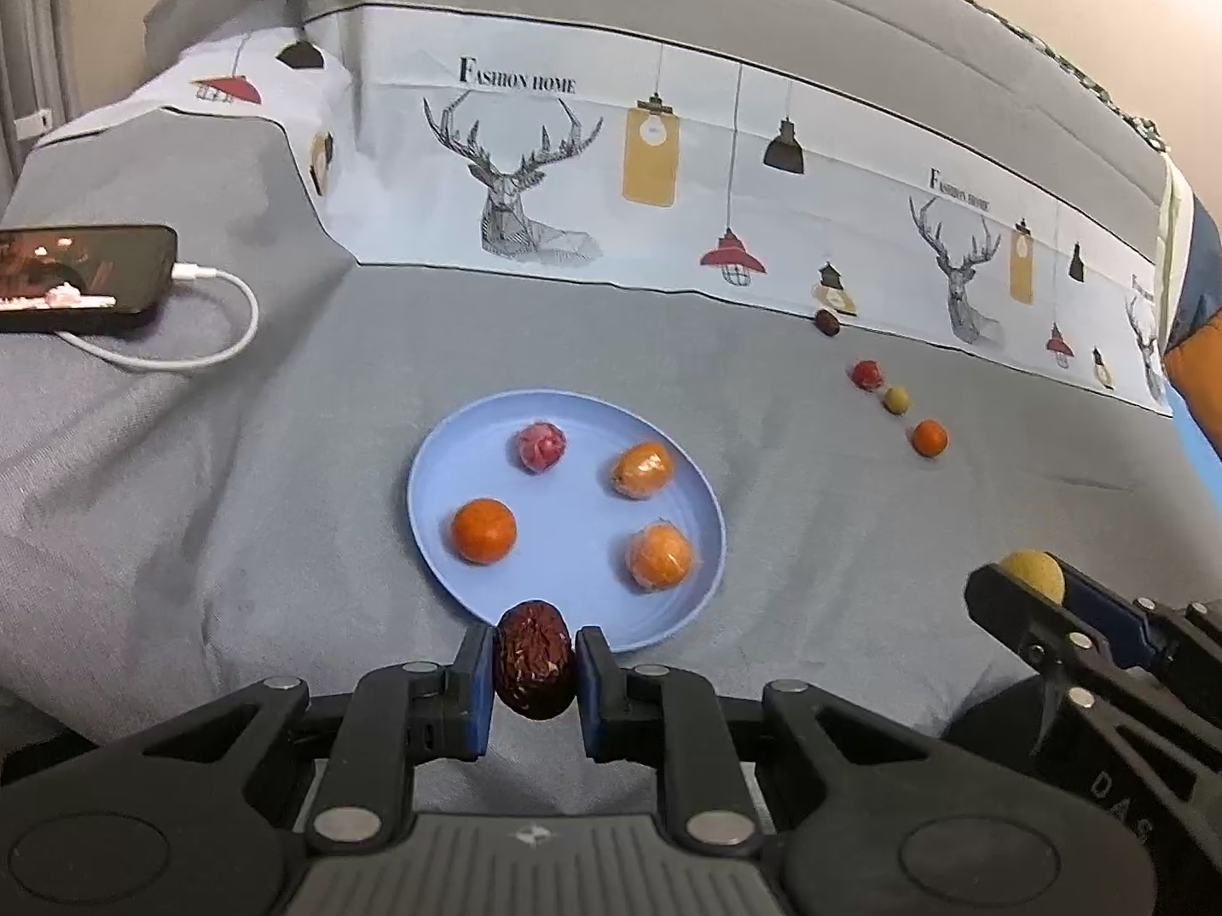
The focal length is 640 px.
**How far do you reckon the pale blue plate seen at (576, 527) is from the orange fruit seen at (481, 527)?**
roughly 7.4 centimetres

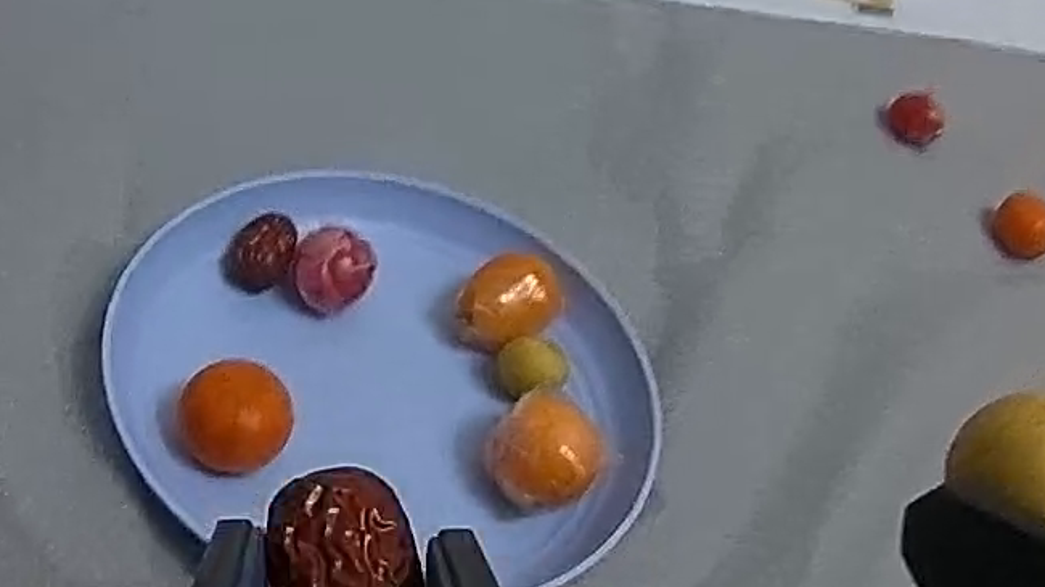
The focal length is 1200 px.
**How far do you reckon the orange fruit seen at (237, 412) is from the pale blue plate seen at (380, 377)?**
roughly 7.4 centimetres

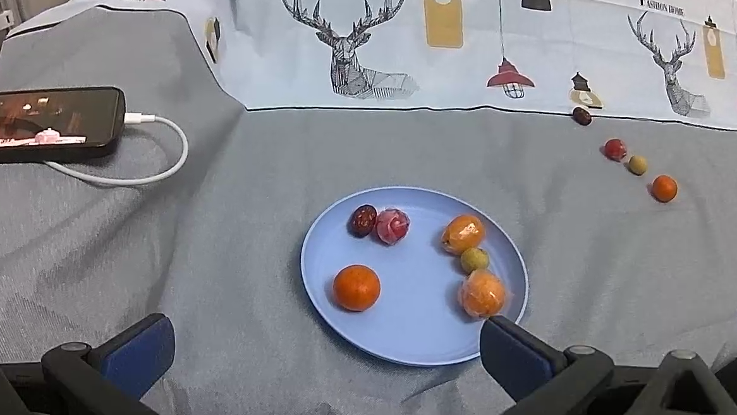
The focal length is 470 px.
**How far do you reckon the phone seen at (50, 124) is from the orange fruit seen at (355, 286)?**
roughly 26.6 centimetres

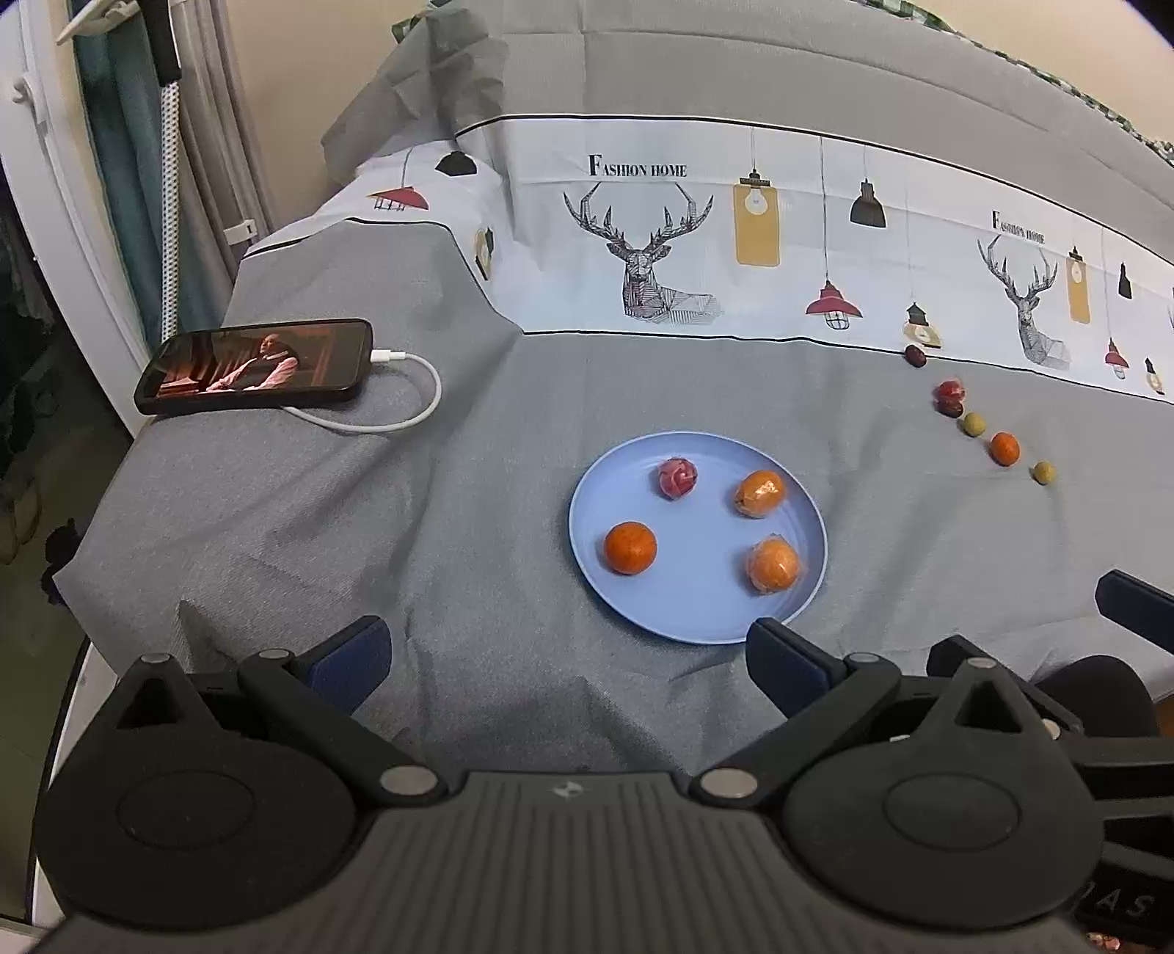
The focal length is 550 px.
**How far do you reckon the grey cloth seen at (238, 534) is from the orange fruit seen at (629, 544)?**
roughly 26.0 centimetres

